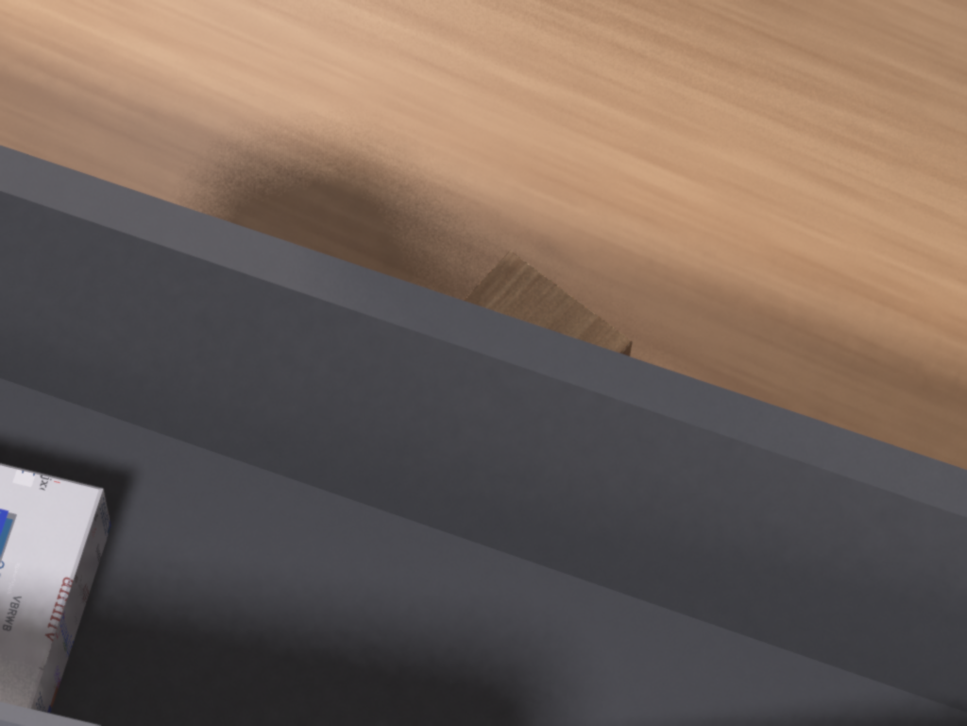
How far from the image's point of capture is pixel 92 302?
766 mm

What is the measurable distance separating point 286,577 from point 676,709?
10.9cm

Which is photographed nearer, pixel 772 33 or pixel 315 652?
pixel 315 652

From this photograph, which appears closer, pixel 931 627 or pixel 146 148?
pixel 931 627

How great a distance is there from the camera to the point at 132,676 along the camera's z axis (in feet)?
2.623

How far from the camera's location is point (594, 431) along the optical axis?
729 mm

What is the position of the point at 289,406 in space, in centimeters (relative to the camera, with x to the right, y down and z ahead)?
(-5.0, 1.1, 78.1)

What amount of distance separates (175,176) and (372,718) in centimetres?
17.1

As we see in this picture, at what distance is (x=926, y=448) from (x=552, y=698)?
5.00 inches

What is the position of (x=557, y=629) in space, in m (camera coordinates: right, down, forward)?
(0.020, 0.070, 0.808)

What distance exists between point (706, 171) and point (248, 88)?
13.4 cm

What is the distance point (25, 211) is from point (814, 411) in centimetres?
23.4

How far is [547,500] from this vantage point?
776 mm

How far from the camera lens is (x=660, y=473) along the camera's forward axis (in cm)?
73.6

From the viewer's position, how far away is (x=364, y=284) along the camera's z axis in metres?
0.719

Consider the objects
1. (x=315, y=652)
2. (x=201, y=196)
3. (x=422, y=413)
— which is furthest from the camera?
(x=201, y=196)

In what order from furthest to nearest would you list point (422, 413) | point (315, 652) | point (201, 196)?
1. point (201, 196)
2. point (315, 652)
3. point (422, 413)

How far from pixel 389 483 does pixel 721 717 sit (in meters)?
0.106

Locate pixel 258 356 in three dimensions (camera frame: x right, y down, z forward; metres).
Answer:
(-0.056, -0.002, 0.760)

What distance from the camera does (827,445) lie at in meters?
0.705

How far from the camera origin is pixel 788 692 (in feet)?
2.634

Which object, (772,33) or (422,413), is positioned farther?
(772,33)

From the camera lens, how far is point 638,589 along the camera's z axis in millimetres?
807
